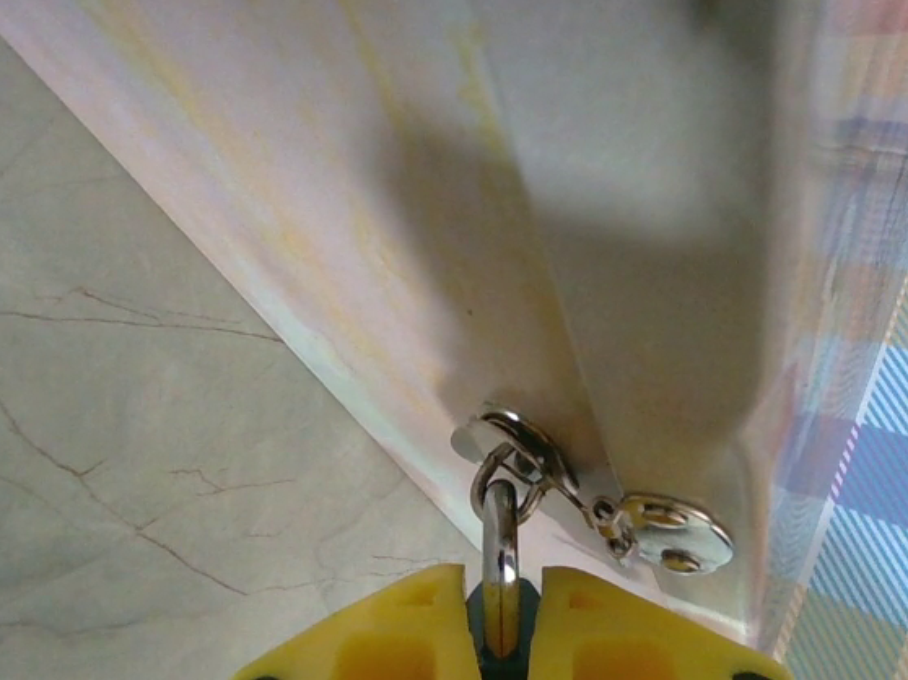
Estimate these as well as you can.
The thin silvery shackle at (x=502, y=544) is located 16 mm from the end effector's fingertips.
